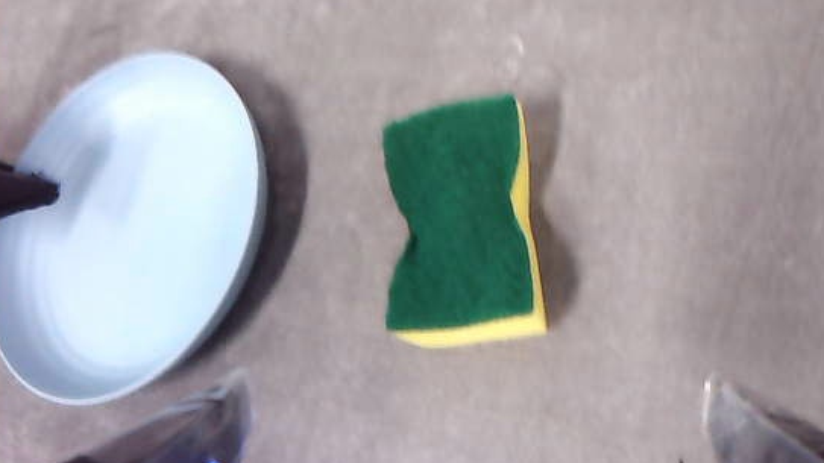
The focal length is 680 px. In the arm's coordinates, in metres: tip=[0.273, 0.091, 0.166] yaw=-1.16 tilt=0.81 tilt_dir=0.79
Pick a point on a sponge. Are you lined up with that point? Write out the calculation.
Sponge: pixel (466, 287)
Going straight down, the gripper lands at: (619, 461)
Offset right in the picture ≈ -0.050 m
Offset up in the picture ≈ 0.065 m
Picture right, in the arm's axes = (cos(yaw), sin(yaw)) = (cos(-1.16), sin(-1.16)) = (0.399, -0.917)
Picture up, in the arm's axes = (-sin(yaw), cos(yaw)) = (0.917, 0.399)
Move = offset right · picture right + offset up · picture up = -0.050 · (0.399, -0.917) + 0.065 · (0.917, 0.399) = (0.040, 0.072) m
New position = tip + move = (0.273, 0.091) + (0.040, 0.072) = (0.313, 0.163) m
Length of the move = √(0.040² + 0.072²) = 0.082 m
Lined up (within 0.02 m)? 0.082 ≥ 0.02, so no
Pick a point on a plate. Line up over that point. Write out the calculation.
Plate: pixel (110, 280)
Going straight down, the gripper lands at: (619, 461)
Offset right in the picture ≈ -0.282 m
Offset up in the picture ≈ 0.106 m
Picture right, in the arm's axes = (cos(yaw), sin(yaw)) = (cos(-1.16), sin(-1.16)) = (0.399, -0.917)
Picture up, in the arm's axes = (-sin(yaw), cos(yaw)) = (0.917, 0.399)
Move = offset right · picture right + offset up · picture up = -0.282 · (0.399, -0.917) + 0.106 · (0.917, 0.399) = (-0.015, 0.301) m
New position = tip + move = (0.273, 0.091) + (-0.015, 0.301) = (0.258, 0.392) m
Length of the move = √((-0.015)² + 0.301²) = 0.301 m
Lined up before moving (within 0.02 m)? 0.301 ≥ 0.02, so no
